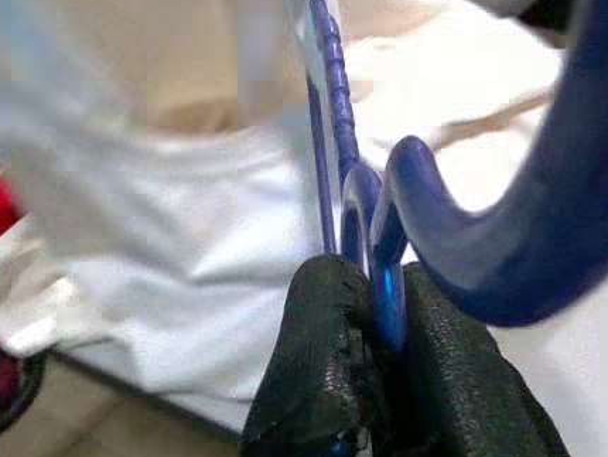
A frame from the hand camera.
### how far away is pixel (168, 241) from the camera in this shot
9.5 inches.

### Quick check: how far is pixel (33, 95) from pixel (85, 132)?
0.8 inches.

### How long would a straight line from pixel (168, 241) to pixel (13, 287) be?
5.6 inches.

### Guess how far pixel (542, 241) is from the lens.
2.4 inches.

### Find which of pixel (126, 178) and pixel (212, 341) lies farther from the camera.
Pixel (212, 341).

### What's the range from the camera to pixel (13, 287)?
13.0 inches.

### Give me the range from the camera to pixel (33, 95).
8.2 inches.

